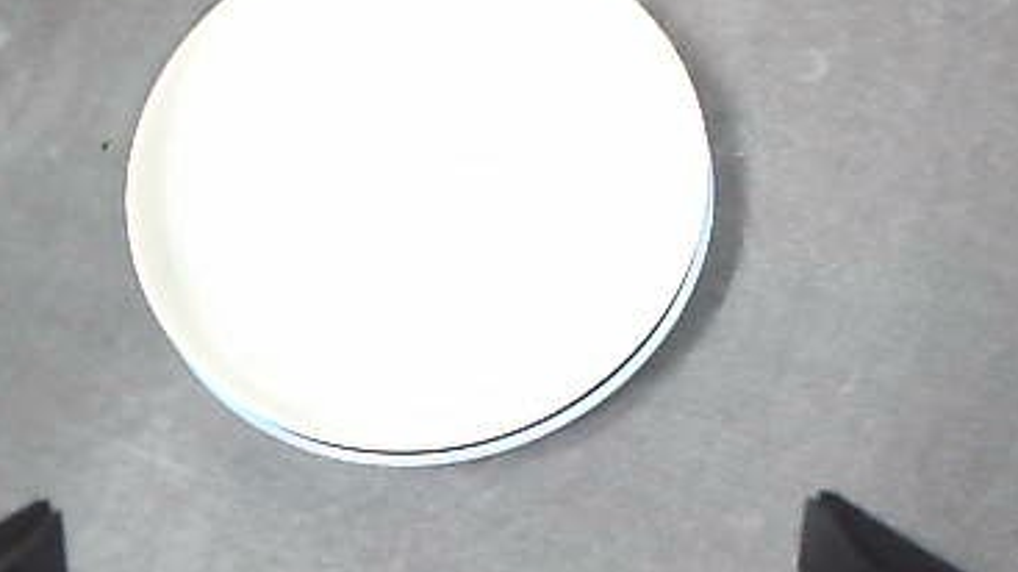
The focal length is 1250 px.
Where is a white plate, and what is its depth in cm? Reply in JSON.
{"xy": [420, 170], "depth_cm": 46.4}
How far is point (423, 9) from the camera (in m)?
0.489
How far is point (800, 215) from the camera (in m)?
0.438
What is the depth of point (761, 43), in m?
0.475
